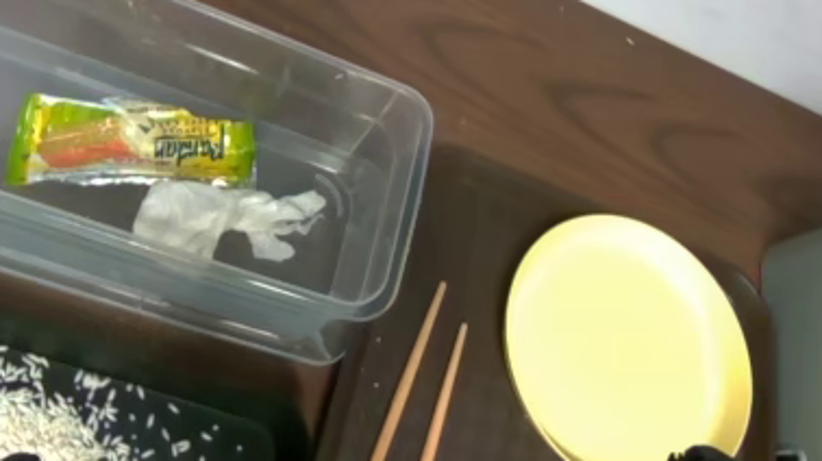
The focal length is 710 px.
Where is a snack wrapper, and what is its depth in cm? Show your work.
Location: (125, 140)
Endpoints: (16, 139), (253, 141)
Size in the image = sqrt((253 - 16)**2 + (141 - 139)**2) = 237 px
Physical size ~ 13.1 cm
Distance = focal length * physical size / size in the image = 710 * 13.1 / 237 = 39.2 cm
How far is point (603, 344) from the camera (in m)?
0.472
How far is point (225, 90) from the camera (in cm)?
42.1
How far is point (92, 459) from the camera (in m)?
0.358
